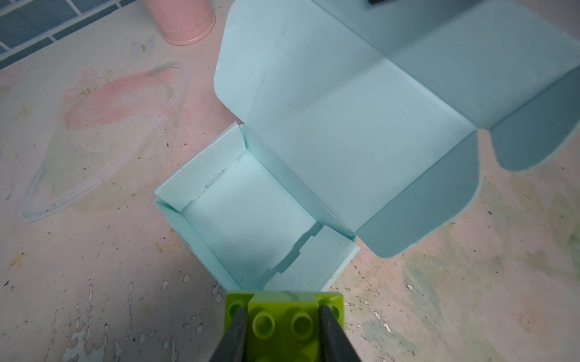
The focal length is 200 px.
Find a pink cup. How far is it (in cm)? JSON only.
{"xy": [184, 19], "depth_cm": 29.6}
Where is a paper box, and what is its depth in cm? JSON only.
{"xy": [363, 91], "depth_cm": 13.3}
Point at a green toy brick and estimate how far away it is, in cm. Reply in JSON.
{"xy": [282, 337], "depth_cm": 7.3}
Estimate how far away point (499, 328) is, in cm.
18.1
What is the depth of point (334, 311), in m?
0.085
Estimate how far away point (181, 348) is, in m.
0.197
